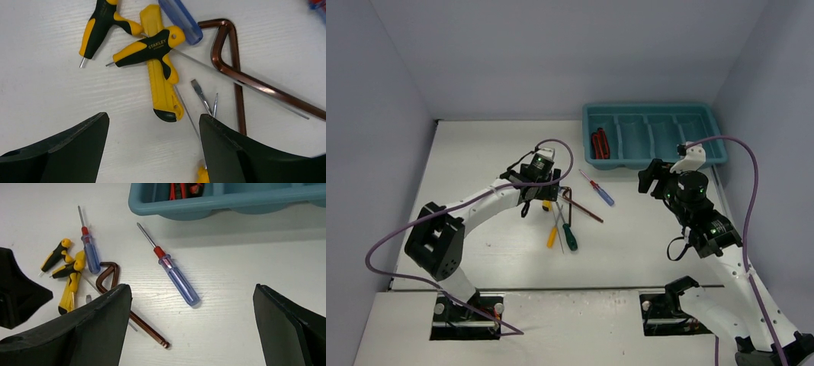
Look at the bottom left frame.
Operator: How distant is the tray @ [249, 201] from the gripper fingertips in mm?
Robot: I estimate 251 millimeters.
Operator: How big is the gap between the gripper tips and the pliers @ [71, 284] in mm?
Robot: The fingertips are 397 millimeters from the pliers @ [71, 284].
Operator: The lone blue screwdriver @ [176, 277] within 200 millimeters of the fingers' ends?
Robot: nope
